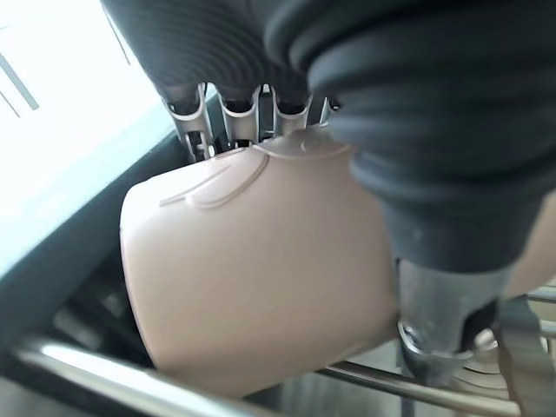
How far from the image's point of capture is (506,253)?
6.4 centimetres

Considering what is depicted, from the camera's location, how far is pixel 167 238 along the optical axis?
0.284 ft

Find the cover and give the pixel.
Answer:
[261,261]

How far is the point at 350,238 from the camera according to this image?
0.274 feet

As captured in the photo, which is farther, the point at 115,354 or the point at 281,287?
the point at 115,354

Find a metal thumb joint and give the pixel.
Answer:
(443, 322)

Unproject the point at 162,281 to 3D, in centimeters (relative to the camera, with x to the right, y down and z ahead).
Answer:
(-3.7, 1.8, 8.3)

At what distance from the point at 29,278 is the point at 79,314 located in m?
0.024

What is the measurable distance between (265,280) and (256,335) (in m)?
0.016

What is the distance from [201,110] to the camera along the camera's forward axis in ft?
0.383

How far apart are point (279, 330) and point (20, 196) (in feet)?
0.462

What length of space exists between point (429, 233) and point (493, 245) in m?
0.014

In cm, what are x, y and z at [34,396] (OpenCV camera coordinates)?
(-9.3, 6.4, 9.9)

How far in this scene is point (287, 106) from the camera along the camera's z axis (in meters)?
0.125

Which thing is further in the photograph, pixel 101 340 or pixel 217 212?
pixel 101 340

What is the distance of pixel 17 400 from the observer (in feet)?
0.327

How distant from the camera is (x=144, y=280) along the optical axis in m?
0.083

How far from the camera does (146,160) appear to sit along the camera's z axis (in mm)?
127

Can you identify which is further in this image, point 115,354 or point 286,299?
point 115,354
